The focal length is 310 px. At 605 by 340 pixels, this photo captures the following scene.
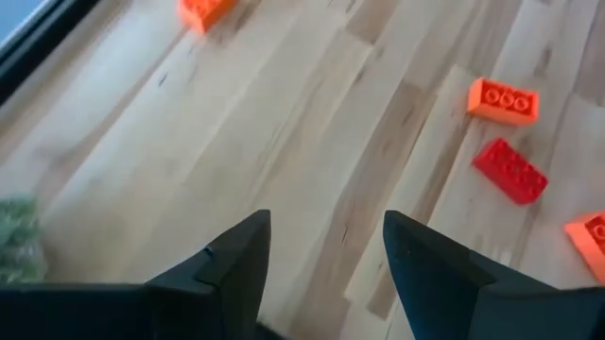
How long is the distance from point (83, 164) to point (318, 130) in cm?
22.3

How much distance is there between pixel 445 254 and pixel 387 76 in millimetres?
292

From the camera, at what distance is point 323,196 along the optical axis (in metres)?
0.295

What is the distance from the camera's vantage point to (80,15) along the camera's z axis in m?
0.310

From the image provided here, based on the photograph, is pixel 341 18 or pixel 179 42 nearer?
pixel 179 42

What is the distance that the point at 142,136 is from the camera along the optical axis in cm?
29.2

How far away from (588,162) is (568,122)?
0.049m

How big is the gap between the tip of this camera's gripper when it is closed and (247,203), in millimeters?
189

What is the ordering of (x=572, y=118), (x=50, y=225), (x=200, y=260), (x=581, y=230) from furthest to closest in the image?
(x=572, y=118), (x=581, y=230), (x=50, y=225), (x=200, y=260)

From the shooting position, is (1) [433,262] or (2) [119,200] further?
(2) [119,200]

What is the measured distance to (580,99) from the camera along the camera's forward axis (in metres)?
0.347

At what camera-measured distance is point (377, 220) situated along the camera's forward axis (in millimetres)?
294

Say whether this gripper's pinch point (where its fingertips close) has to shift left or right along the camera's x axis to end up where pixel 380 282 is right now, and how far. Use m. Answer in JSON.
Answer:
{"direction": "right", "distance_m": 0.060}

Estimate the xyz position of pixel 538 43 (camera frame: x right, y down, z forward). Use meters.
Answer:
(0.278, -0.154, 0.360)

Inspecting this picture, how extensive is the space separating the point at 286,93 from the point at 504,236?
0.261m

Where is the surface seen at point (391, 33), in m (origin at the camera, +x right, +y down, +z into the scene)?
(0.099, -0.158, 0.345)

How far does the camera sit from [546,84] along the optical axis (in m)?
0.348

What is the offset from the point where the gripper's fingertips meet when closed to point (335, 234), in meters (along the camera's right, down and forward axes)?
(0.019, 0.039, 0.178)

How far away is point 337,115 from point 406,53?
112 millimetres

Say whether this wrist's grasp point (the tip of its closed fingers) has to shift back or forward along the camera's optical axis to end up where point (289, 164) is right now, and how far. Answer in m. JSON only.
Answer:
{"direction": "forward", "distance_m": 0.190}

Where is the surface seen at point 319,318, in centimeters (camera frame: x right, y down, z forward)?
(1.3, 12.9, 27.0)

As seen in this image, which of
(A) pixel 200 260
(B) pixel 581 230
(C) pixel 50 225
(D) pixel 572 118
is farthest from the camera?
(D) pixel 572 118

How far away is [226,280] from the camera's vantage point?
0.201 feet

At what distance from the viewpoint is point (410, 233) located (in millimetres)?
85

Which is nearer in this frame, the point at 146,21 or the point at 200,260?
the point at 200,260

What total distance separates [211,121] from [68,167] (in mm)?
135

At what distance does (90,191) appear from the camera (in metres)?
0.277
